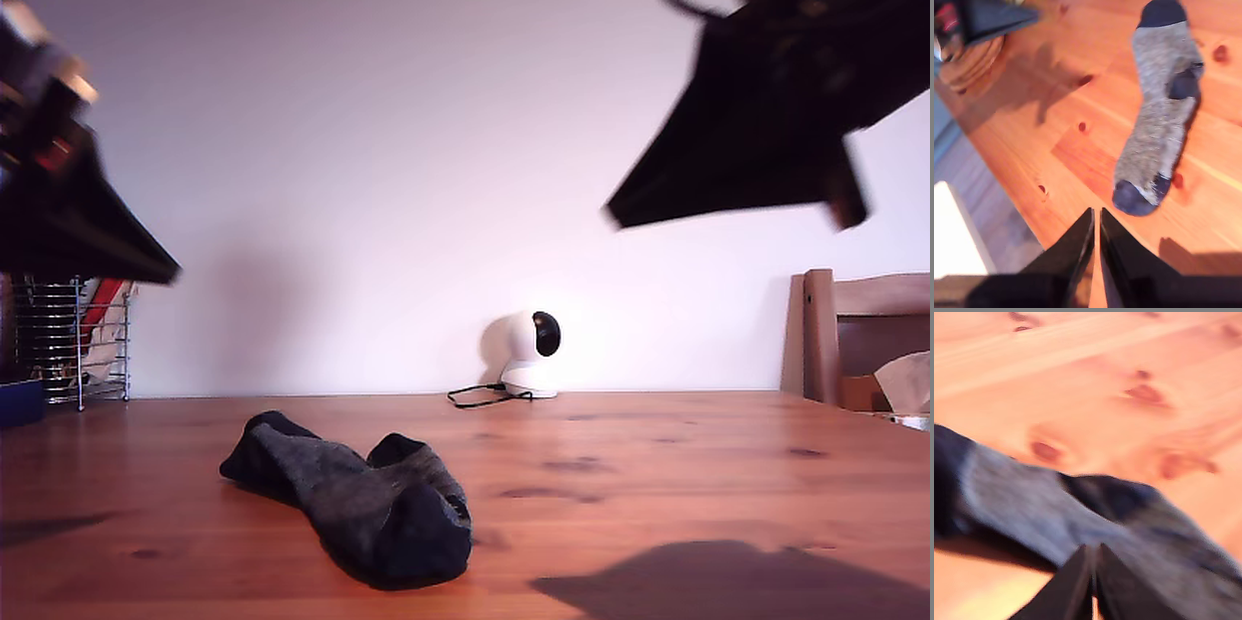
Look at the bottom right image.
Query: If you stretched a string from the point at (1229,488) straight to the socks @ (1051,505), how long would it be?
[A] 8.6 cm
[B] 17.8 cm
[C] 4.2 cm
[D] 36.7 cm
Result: [B] 17.8 cm
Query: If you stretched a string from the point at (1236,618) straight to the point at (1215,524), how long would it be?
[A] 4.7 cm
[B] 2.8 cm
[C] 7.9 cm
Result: [C] 7.9 cm
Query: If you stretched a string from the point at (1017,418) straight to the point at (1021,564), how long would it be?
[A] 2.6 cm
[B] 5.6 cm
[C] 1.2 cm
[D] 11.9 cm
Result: [D] 11.9 cm
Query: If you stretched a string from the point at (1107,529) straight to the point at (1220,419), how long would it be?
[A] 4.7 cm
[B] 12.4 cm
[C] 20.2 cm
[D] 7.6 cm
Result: [C] 20.2 cm
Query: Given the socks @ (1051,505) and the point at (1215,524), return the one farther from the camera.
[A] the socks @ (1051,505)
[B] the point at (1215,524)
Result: [B] the point at (1215,524)
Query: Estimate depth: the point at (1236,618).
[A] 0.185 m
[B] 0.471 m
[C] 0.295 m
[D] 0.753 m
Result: [C] 0.295 m
